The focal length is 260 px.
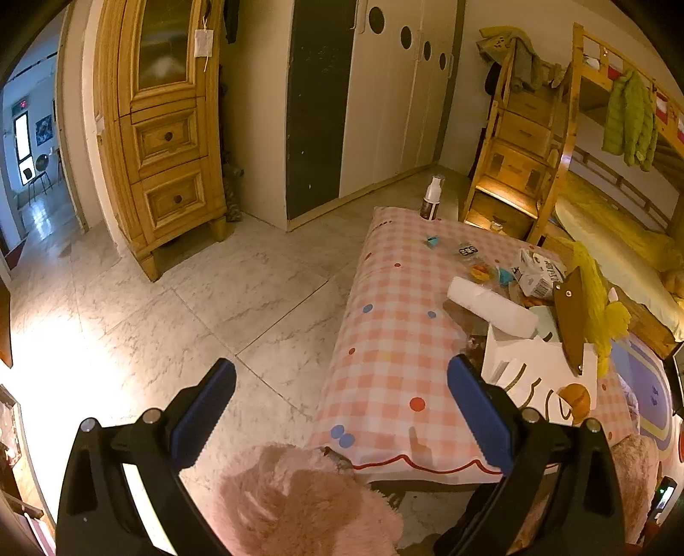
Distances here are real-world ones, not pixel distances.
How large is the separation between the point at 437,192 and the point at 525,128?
1758mm

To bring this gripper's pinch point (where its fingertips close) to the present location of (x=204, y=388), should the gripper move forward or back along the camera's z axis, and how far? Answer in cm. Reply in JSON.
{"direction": "back", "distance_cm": 5.1}

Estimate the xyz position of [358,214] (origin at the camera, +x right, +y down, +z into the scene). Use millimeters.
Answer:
(94, -410, 1397)

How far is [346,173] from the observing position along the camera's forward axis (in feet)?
4.321

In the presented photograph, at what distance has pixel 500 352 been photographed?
0.760 feet

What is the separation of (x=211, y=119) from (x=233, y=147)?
347mm

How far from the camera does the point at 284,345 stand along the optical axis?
752 mm

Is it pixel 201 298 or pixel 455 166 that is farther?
pixel 455 166

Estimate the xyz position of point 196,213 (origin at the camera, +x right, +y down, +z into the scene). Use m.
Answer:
(-0.572, -0.302, 0.905)

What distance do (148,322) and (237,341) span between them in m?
0.371

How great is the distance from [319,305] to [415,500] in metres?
0.660

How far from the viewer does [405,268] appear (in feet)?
1.221

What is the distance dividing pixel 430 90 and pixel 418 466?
2305 mm

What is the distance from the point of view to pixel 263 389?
2.097ft

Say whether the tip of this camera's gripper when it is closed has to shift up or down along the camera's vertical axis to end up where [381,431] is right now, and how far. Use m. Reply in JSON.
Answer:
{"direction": "down", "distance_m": 0.088}

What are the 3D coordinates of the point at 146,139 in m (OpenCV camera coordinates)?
(-0.633, -0.489, 0.575)

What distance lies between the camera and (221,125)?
1.006 m

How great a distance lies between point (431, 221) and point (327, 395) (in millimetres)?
392

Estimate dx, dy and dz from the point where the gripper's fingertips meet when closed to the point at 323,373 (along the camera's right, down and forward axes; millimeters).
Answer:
(-46, 194, 565)

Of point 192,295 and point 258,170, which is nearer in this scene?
point 192,295

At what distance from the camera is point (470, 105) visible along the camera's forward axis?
6.341ft

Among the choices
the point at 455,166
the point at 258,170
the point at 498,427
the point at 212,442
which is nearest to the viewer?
the point at 498,427

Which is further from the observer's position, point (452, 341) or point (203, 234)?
point (203, 234)

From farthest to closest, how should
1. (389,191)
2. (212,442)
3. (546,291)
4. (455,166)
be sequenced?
(455,166) > (389,191) > (212,442) > (546,291)

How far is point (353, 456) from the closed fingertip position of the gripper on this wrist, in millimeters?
121

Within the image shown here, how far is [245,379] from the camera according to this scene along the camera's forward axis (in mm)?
656

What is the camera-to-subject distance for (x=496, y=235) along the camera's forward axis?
494 mm
